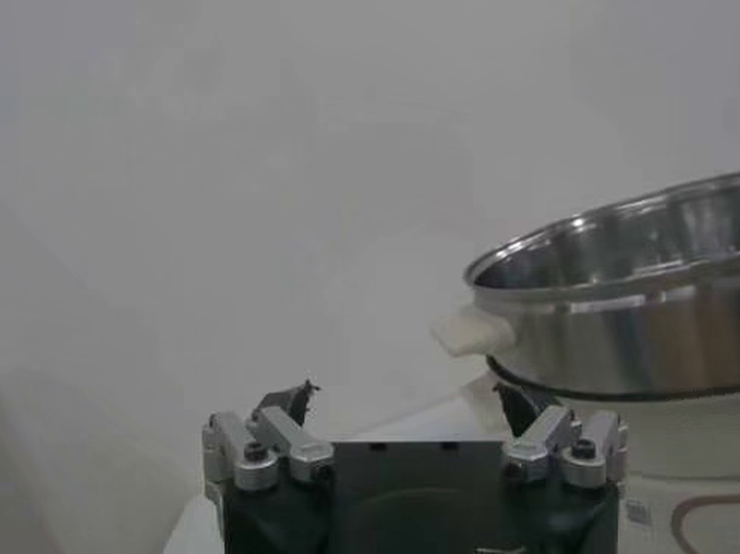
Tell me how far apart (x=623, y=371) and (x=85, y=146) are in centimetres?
60.0

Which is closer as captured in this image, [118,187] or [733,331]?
[733,331]

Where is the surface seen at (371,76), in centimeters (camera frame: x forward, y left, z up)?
(60.2, -0.2, 24.4)

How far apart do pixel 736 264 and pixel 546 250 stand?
23.6cm

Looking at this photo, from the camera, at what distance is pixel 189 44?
57.5cm

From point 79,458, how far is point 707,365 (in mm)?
699

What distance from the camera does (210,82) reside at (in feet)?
1.915

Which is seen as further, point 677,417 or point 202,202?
point 202,202

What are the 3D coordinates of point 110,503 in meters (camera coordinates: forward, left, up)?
(0.653, 0.342, -0.298)

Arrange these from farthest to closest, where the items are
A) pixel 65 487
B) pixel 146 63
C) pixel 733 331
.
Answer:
1. pixel 65 487
2. pixel 146 63
3. pixel 733 331

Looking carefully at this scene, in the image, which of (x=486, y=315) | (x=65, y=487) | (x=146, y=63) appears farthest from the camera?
(x=65, y=487)

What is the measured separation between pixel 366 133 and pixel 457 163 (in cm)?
12.1

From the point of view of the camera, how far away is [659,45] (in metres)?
0.638

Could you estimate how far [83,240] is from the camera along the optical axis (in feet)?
1.956

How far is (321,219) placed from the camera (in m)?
0.622

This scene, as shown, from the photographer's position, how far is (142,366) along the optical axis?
24.74 inches

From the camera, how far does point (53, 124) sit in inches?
22.54

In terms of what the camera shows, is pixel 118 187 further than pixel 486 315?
Yes

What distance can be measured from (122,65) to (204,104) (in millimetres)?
98

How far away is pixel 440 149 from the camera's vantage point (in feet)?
2.054

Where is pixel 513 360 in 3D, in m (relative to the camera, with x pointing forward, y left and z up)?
(0.334, -0.097, -0.057)

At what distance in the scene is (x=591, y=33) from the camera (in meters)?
0.626

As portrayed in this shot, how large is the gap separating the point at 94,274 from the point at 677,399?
610mm
